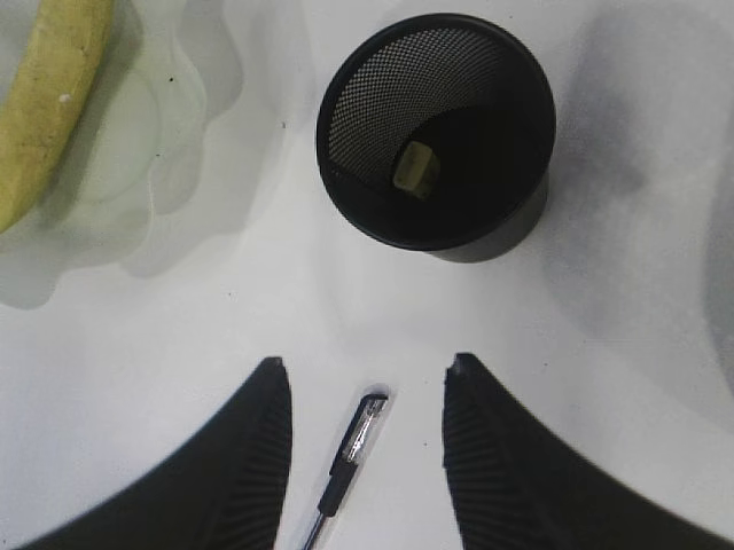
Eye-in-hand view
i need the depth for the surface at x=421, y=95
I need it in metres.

0.256 metres

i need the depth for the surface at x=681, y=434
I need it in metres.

0.251 metres

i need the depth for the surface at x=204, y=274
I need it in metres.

0.333 metres

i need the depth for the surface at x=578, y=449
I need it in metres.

0.264 metres

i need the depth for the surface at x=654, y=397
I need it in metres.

0.255 metres

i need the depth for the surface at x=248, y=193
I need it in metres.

0.328 metres

